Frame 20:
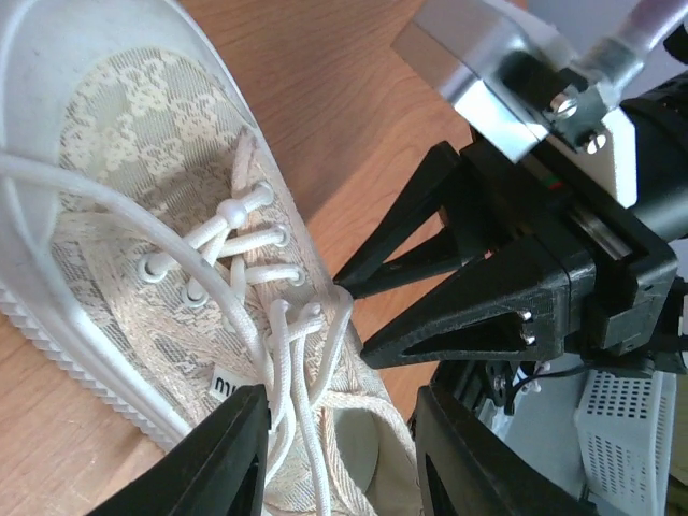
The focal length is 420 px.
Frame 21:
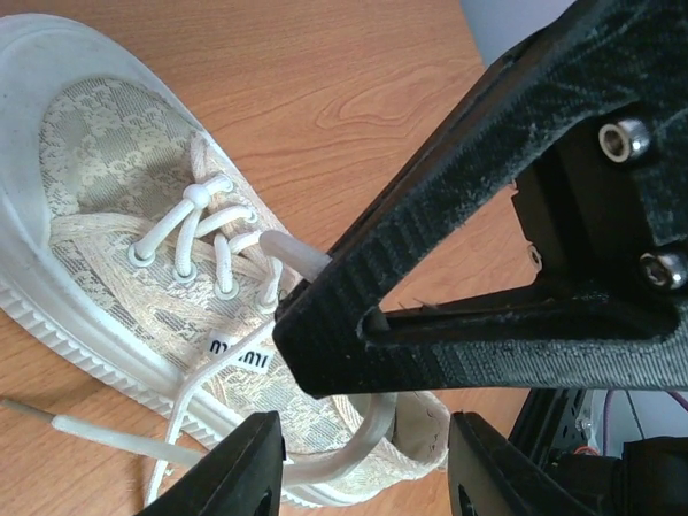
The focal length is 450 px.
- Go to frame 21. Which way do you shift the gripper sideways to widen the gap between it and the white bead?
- right
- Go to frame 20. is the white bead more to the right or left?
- left
